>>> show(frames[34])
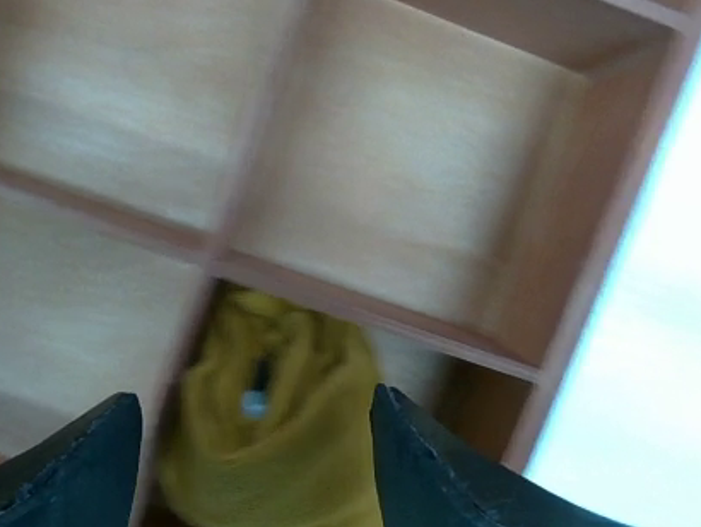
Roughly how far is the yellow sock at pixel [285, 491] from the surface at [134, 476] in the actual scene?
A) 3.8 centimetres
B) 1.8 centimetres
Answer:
A)
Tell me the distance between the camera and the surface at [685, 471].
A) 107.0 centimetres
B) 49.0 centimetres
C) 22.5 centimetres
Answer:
C)
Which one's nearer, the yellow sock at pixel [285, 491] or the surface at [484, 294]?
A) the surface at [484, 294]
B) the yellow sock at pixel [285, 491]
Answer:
B)
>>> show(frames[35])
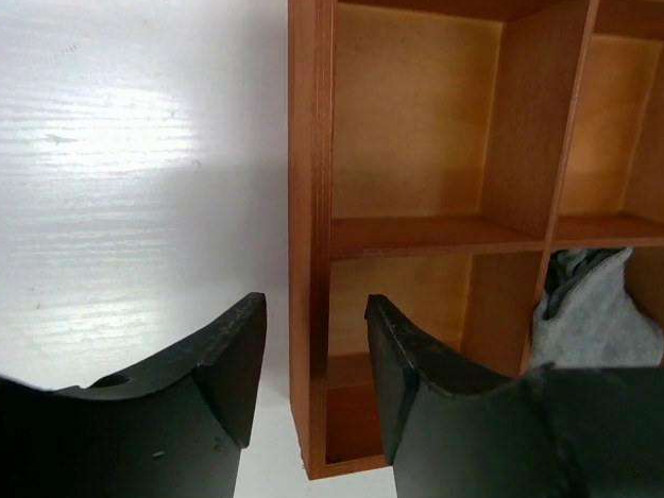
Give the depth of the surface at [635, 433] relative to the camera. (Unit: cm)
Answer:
3.1 centimetres
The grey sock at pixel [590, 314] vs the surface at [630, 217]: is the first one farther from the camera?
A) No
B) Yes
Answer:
A)
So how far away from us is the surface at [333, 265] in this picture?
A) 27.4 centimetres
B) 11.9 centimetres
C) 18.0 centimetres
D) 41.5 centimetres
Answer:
C)
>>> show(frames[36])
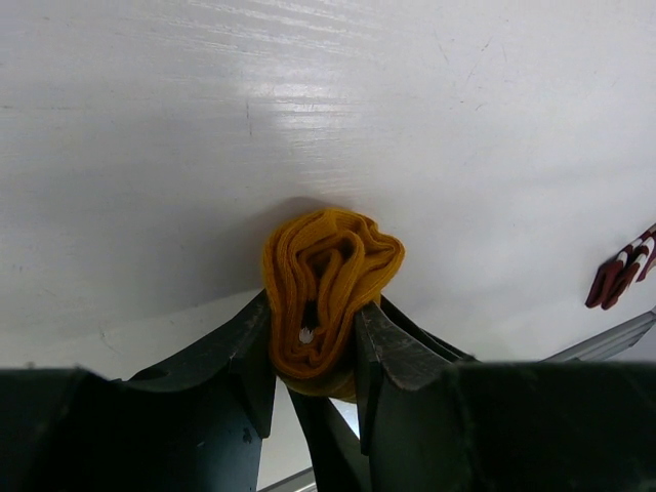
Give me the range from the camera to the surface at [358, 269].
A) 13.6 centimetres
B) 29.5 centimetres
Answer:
A)
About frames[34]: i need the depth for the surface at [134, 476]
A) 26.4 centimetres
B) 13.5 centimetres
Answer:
B)
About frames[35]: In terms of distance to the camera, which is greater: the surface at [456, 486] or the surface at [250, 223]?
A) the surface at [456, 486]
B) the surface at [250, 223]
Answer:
B)
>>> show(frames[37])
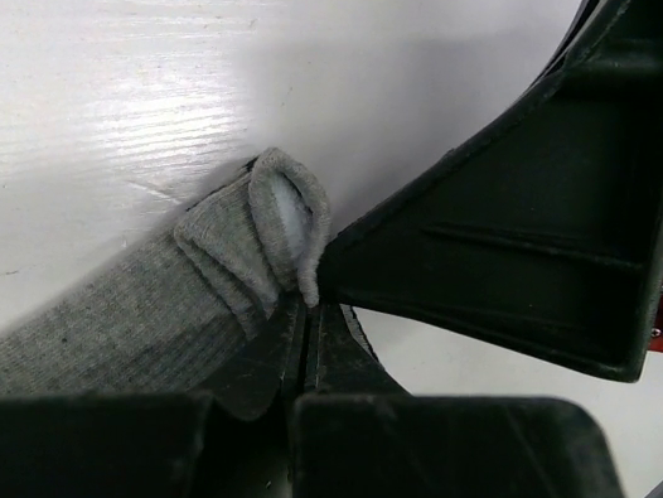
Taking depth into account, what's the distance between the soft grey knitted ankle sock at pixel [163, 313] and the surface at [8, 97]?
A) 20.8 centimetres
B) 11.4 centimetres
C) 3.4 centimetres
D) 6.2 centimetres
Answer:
D)
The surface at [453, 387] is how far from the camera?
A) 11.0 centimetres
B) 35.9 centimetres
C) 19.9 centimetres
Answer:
C)
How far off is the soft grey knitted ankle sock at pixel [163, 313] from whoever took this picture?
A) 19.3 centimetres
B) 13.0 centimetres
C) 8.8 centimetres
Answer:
B)
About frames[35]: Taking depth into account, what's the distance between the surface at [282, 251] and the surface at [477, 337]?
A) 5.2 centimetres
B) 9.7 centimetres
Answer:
B)
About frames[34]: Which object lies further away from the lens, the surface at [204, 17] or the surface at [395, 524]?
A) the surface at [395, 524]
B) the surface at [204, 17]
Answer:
B)
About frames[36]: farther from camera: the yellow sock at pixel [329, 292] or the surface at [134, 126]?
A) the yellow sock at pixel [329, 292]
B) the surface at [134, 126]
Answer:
A)
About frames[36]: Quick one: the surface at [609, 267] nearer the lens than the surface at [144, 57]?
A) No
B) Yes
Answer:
A)
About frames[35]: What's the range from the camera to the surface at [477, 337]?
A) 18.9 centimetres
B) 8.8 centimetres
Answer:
A)
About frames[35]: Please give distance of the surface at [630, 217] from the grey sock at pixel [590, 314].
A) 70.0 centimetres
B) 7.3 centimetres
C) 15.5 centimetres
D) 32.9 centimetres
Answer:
B)
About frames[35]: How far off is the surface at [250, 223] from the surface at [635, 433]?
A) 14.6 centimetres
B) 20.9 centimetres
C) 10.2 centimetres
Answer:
A)
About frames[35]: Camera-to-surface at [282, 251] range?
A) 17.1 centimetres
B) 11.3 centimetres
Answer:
A)
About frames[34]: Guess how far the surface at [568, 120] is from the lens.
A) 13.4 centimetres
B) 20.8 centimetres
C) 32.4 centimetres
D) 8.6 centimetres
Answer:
B)
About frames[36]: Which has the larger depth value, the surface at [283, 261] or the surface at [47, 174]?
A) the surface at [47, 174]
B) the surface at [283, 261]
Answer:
B)
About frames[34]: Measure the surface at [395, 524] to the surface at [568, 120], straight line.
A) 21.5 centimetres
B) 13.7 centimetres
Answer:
B)
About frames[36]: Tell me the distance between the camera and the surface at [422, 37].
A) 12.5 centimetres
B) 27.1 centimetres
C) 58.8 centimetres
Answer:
A)
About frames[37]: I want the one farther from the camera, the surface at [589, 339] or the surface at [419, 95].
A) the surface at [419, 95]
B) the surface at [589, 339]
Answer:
A)
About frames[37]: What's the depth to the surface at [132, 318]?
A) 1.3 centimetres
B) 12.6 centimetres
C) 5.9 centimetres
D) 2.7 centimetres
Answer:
B)
